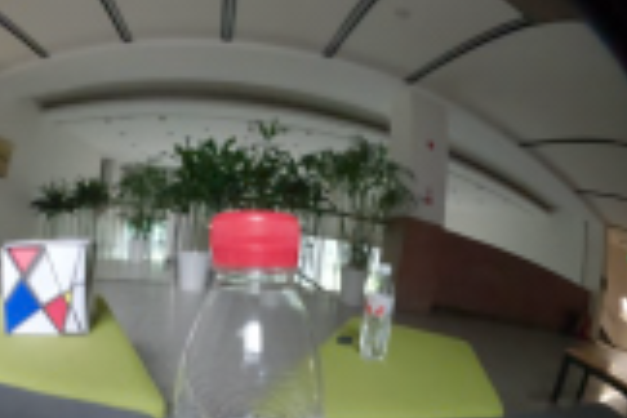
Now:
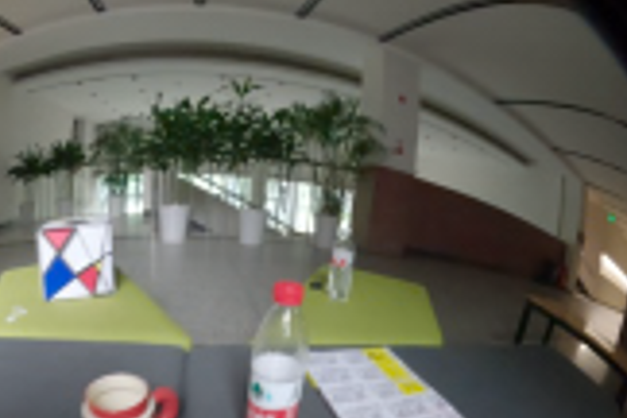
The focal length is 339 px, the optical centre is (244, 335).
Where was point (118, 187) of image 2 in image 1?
[141, 232]
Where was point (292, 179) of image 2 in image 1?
[319, 232]
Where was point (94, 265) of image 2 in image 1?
[64, 296]
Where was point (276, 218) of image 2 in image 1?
[302, 273]
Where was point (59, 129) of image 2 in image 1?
[86, 167]
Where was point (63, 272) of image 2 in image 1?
[28, 301]
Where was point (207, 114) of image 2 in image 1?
[231, 156]
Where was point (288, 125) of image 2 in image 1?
[315, 172]
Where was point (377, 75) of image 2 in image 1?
[405, 120]
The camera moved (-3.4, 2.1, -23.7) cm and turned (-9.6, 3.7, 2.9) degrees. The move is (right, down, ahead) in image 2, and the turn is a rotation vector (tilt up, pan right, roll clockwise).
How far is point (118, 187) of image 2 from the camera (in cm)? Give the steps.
Same point in image 1: (141, 232)
Lens distortion: too large to triangulate
Depth ~ 538.5 cm
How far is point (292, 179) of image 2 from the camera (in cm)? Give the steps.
Same point in image 1: (319, 232)
Lens distortion: too large to triangulate
Depth ~ 506.5 cm
